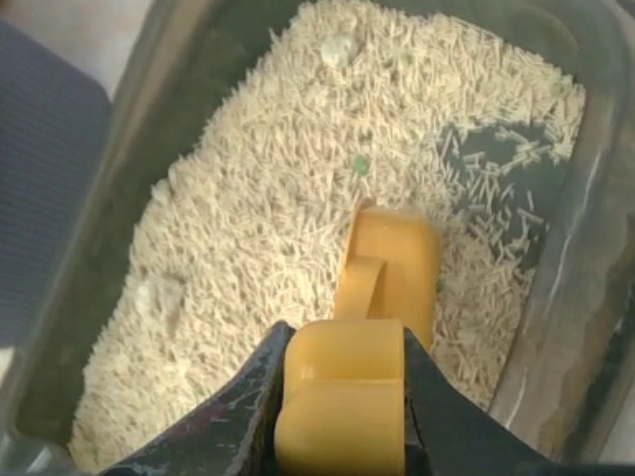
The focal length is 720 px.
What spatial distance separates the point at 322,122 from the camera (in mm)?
364

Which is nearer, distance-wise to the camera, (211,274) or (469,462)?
(469,462)

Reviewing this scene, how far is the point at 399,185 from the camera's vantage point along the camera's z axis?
34.6 cm

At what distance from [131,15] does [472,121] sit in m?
0.281

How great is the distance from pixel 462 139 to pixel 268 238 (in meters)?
0.107

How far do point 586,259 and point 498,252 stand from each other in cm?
11.4

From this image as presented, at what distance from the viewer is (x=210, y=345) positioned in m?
0.354

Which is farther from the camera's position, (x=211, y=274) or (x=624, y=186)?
(x=211, y=274)

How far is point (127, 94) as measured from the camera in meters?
0.333

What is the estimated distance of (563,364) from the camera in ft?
0.685

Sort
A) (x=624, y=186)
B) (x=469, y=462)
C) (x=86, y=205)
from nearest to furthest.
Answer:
(x=469, y=462), (x=624, y=186), (x=86, y=205)

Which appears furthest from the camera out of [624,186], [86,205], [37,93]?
[37,93]

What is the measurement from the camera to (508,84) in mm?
333

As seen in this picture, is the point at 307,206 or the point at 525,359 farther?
the point at 307,206

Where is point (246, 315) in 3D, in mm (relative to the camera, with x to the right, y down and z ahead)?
(-34, 38, 354)

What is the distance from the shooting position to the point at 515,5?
23.0 centimetres

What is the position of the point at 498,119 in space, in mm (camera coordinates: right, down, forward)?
(87, -56, 334)

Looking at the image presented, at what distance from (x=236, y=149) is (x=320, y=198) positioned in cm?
5.4

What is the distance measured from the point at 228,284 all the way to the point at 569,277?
0.636ft

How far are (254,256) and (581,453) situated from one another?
0.620 feet

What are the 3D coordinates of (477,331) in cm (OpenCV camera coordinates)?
(7.0, 4.1, 30.7)

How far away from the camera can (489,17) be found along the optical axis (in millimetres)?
330

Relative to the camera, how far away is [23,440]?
0.342 metres
